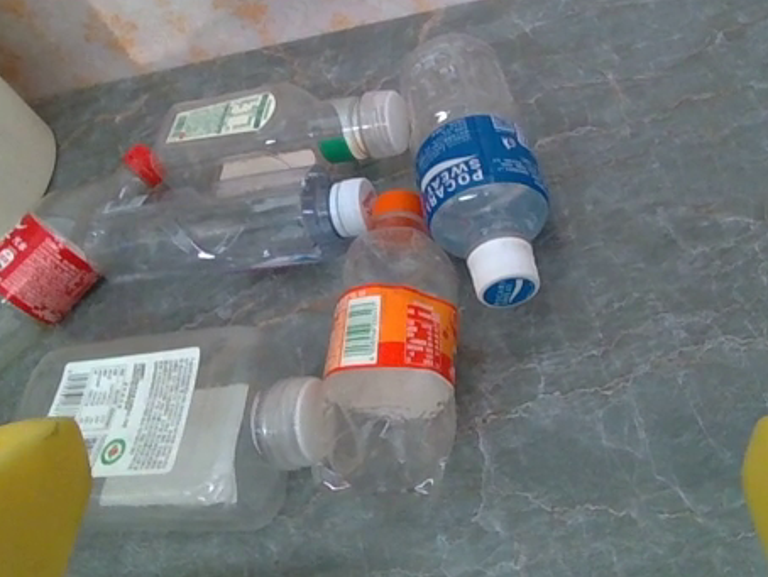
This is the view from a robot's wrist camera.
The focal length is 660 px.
**If you trim the photo inward from its left edge, which gets cut off first, the red-label bottle at x=36, y=271 or the blue-label bottle at x=482, y=180?**
The red-label bottle.

**To slide the blue-label bottle at x=482, y=180 away from the white-label bottle at x=144, y=417, which way do I push it, right or left, from the camera's view?**
Right.

**If the orange-label bottle at x=393, y=359 and the white-label bottle at x=144, y=417 got mixed up and traded places, where would the orange-label bottle at x=393, y=359 sit relative to the white-label bottle at x=144, y=417 afterward, left or right?**
Left.

**Which way would a fan aimed from the red-label bottle at x=36, y=271 at the orange-label bottle at x=393, y=359 push the air, left or right as seen by the camera?**
Right.

